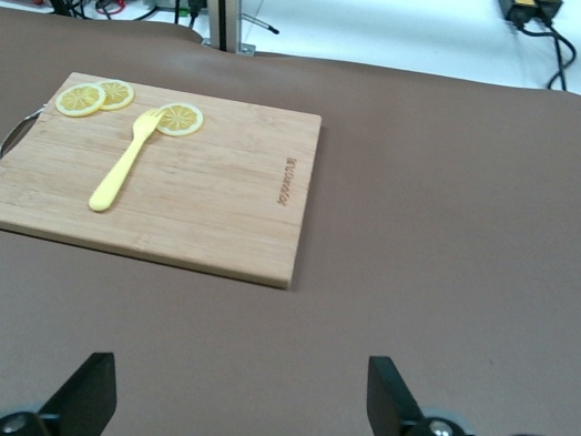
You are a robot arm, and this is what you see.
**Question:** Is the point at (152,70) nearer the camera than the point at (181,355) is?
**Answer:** no

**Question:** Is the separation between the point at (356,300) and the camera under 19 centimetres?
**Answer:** no

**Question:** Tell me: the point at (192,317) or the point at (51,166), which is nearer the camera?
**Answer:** the point at (192,317)

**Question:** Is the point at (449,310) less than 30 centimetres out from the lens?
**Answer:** no

